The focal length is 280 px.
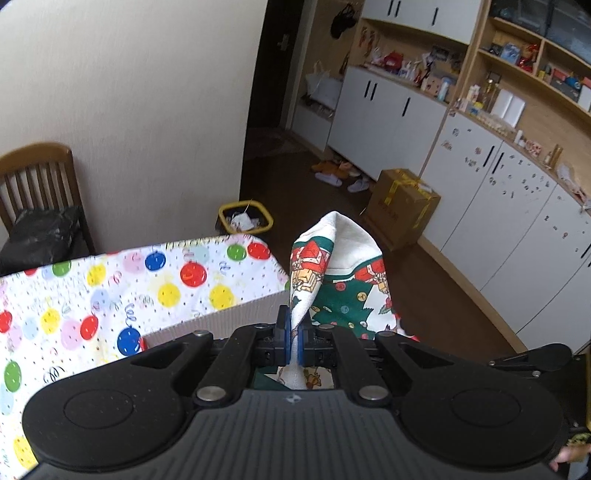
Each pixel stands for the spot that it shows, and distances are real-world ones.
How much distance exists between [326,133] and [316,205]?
0.90m

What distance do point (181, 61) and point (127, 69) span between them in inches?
7.83

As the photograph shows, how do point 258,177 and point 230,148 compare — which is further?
point 258,177

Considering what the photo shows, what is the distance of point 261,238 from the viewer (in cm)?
131.2

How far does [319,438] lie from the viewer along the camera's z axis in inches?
1.75

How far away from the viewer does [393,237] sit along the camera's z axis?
5.758 ft

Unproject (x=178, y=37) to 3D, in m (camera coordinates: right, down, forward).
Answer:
(-0.400, -0.733, 0.705)

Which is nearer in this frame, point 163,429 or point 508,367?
point 163,429

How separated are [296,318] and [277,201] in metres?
1.87

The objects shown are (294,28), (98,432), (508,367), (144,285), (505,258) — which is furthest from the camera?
(294,28)

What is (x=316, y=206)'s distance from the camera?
2.01m

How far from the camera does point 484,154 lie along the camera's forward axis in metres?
1.29

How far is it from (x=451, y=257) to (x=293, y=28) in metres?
2.59

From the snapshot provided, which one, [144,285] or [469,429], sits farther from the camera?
[144,285]

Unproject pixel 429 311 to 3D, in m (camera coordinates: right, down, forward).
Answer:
(0.805, 0.380, 1.459)

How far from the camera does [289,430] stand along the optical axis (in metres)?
0.05

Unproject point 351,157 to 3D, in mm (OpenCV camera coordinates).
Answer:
(504, -764, 2270)

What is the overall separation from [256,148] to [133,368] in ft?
8.70

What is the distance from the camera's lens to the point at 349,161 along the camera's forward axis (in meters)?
2.34

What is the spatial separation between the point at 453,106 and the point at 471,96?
0.581ft

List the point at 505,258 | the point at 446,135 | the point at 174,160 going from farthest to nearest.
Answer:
1. the point at 446,135
2. the point at 505,258
3. the point at 174,160

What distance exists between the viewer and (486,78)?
4.244 ft

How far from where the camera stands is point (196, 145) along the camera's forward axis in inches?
41.76
